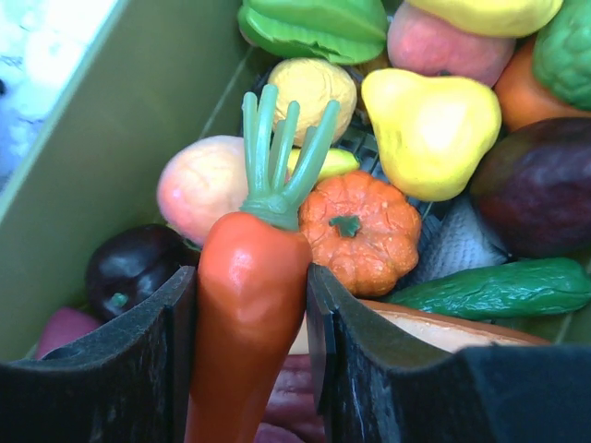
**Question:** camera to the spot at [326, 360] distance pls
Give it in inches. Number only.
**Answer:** 3.7

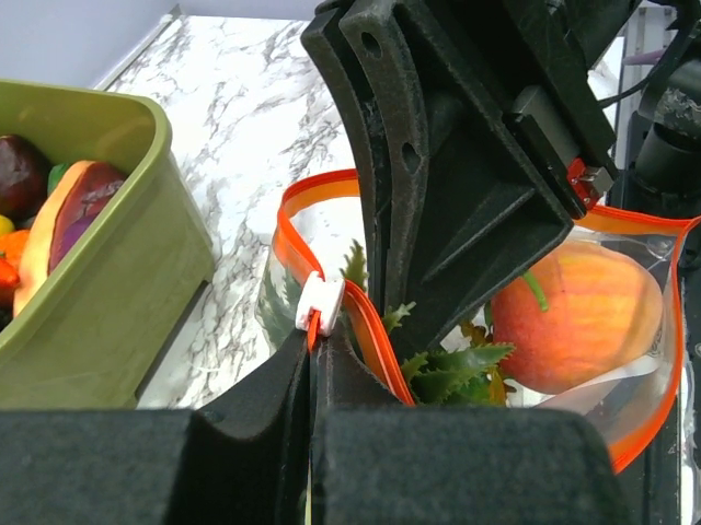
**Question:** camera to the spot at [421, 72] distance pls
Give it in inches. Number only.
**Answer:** 5.3

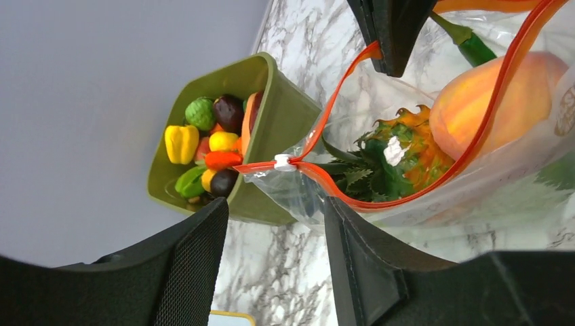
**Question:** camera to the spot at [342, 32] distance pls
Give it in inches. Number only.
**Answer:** 23.7

